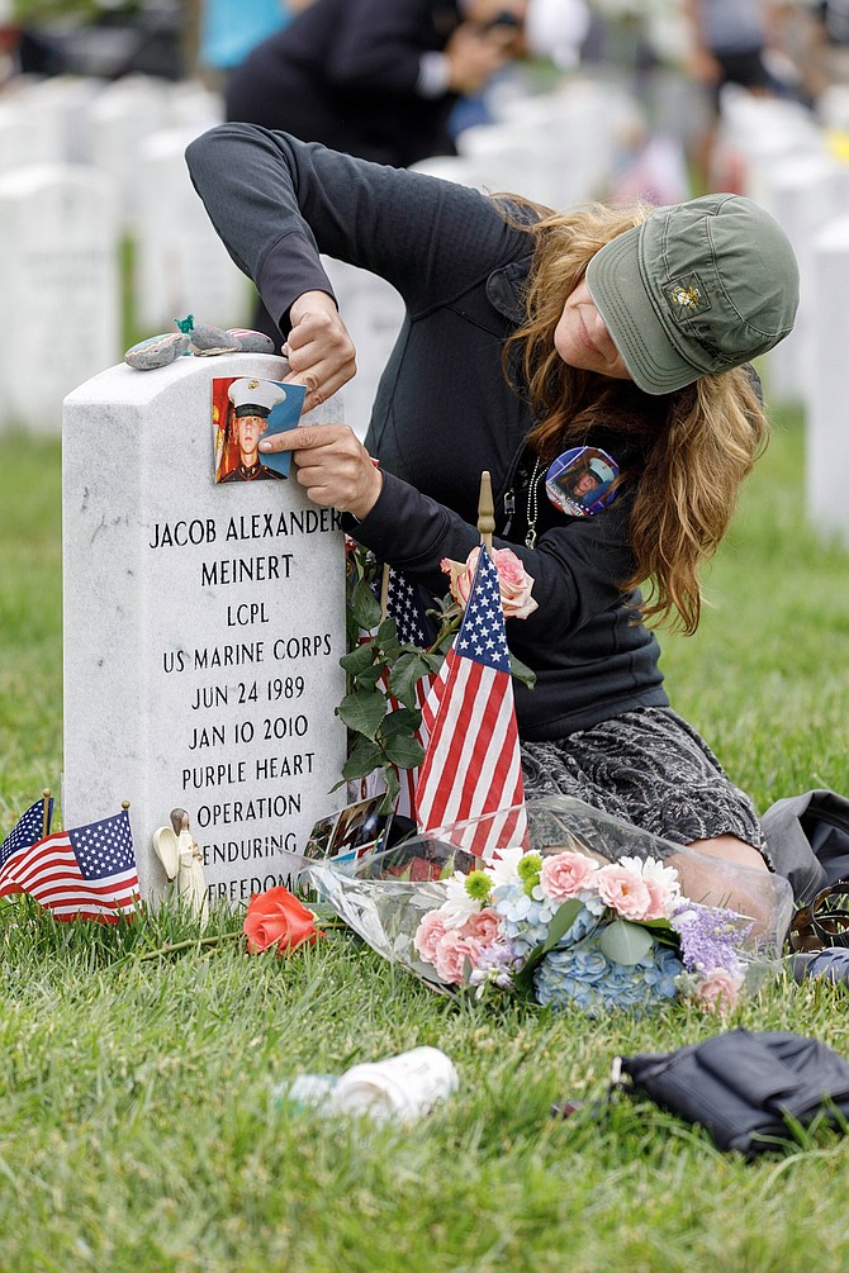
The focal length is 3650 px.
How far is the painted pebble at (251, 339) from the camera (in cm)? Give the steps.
Edge pixels: (226, 330), (275, 352)
Real span ≈ 9.2 cm
Apparent span = √((275 - 226)² + (352 - 330)²) = 54 px
Distance from the camera = focal length · real span / apparent span = 3650 · 9.2 / 54 = 621.9 cm
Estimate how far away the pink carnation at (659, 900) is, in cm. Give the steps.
Edge pixels: (668, 875), (668, 920)
Real span ≈ 6.7 cm
Apparent span = 920 - 875 = 45 px
Distance from the camera = focal length · real span / apparent span = 3650 · 6.7 / 45 = 543.4 cm
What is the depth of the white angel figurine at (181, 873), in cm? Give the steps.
Edge pixels: (169, 816), (207, 922)
Real span ≈ 18.5 cm
Apparent span = √((207 - 169)² + (922 - 816)²) = 113 px
Distance from the camera = focal length · real span / apparent span = 3650 · 18.5 / 113 = 597.6 cm
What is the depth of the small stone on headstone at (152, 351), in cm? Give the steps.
Edge pixels: (125, 363), (189, 337)
Real span ≈ 11.3 cm
Apparent span = √((189 - 125)² + (363 - 337)²) = 69 px
Distance from the camera = focal length · real span / apparent span = 3650 · 11.3 / 69 = 597.8 cm
